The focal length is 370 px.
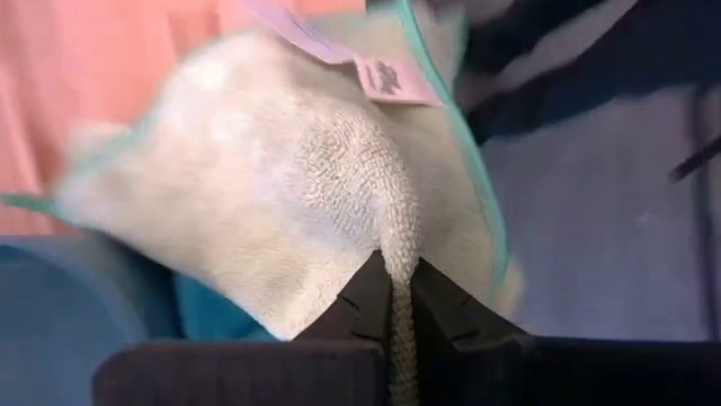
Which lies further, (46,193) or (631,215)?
(631,215)

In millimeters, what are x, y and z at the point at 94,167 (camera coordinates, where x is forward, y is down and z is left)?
(192, -21, 143)

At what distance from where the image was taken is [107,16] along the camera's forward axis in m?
0.231

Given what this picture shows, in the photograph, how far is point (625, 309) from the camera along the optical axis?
124.8 cm

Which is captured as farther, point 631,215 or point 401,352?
point 631,215

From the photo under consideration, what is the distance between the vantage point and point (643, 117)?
1.166 m

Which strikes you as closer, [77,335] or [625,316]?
[77,335]

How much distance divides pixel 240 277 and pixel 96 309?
139mm

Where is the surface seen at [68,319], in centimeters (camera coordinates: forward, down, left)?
(22.8, 7.2, 18.6)

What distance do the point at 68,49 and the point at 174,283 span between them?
16.3cm

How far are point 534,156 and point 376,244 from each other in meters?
1.140

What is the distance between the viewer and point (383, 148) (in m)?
0.116

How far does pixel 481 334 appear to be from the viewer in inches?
2.38

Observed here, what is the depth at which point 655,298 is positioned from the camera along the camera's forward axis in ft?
4.153

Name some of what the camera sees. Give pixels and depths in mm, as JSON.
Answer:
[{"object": "lime green towel", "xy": [394, 254], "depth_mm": 94}]

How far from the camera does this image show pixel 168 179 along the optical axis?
185mm

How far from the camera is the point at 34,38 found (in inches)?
8.77
